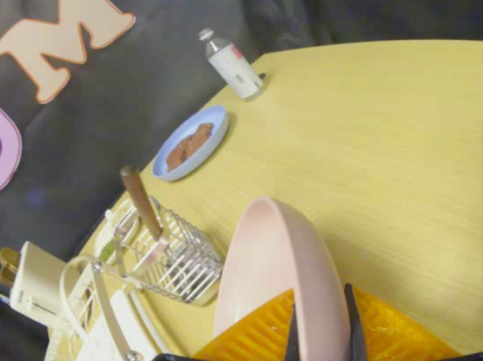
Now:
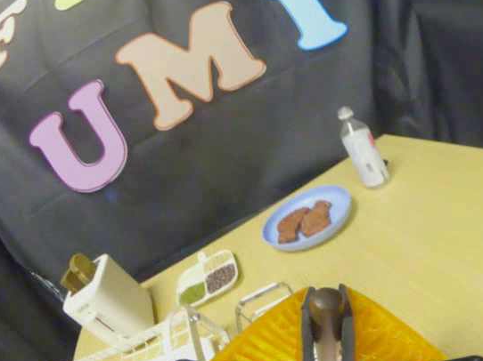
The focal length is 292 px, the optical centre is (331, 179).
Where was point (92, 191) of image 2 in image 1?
[2, 187]
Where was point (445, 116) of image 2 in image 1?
[327, 29]
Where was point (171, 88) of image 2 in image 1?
[47, 61]
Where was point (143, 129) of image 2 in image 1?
[30, 108]
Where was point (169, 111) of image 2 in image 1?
[48, 83]
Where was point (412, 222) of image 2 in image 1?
[287, 120]
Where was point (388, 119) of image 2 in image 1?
[267, 39]
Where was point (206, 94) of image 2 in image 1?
[80, 57]
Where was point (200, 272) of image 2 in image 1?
[109, 229]
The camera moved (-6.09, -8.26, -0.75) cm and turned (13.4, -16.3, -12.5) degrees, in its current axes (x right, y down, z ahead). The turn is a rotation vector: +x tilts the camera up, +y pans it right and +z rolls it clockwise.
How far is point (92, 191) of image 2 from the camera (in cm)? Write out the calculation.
In image 1: (2, 187)
Lens distortion: too large to triangulate
Depth ≈ 66.5 cm
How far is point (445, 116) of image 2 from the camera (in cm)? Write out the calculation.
In image 1: (327, 29)
Lens distortion: too large to triangulate
Depth ≈ 105.8 cm
